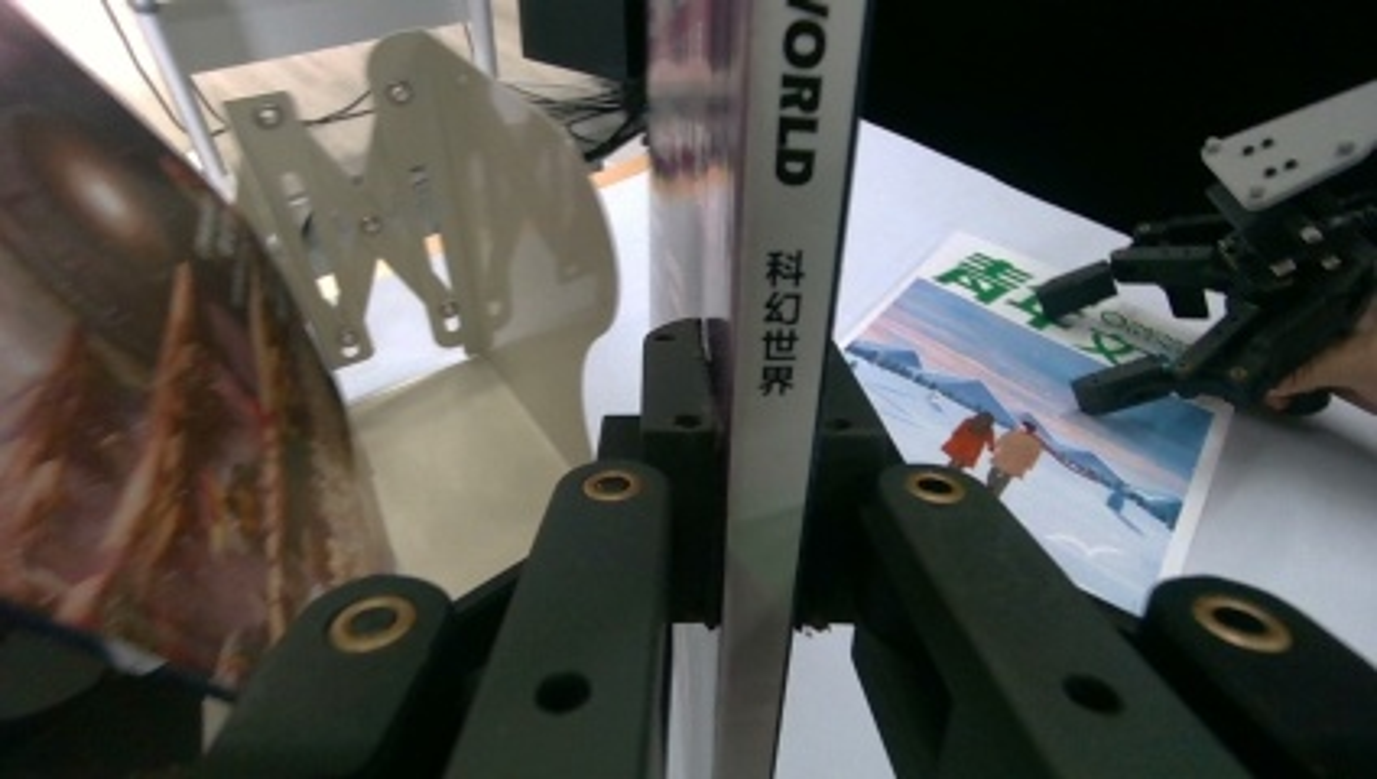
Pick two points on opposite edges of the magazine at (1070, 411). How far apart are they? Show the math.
True size ≈ 19.2 cm
Edges: (901, 286), (1201, 508)
Apparent size = √((1201 - 901)² + (508 - 286)²) = 373 px
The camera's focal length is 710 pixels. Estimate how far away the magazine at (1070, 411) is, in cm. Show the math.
Depth = focal length × true size / apparent size = 710 × 19.2 / 373 = 36.5 cm
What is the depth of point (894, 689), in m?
0.075
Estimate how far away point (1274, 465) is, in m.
0.364
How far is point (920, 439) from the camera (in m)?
0.342
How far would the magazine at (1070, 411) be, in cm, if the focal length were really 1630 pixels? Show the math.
Depth = focal length × true size / apparent size = 1630 × 19.2 / 373 = 83.9 cm
